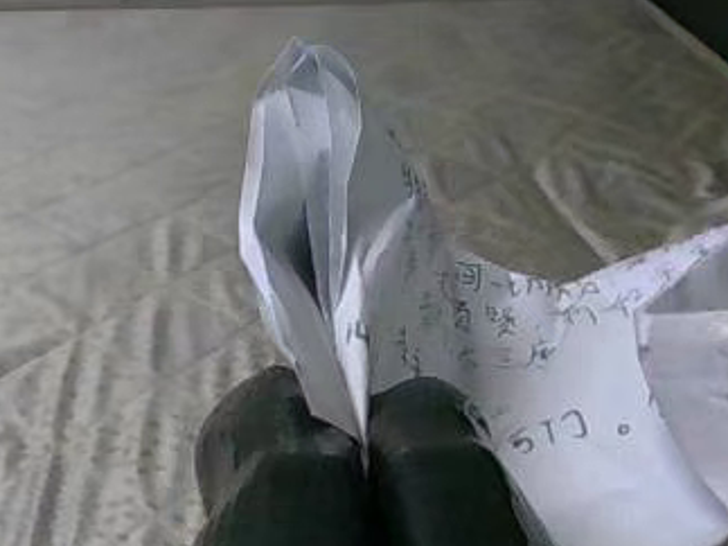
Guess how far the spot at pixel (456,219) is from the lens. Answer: around 865 mm
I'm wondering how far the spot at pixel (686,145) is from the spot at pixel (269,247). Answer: around 970 mm
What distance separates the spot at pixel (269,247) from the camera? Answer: around 102 mm
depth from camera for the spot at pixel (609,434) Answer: around 121 mm
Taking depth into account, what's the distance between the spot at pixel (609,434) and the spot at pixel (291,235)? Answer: around 51 mm
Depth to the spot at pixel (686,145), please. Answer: around 1003 mm
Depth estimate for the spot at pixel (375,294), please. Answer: around 101 mm
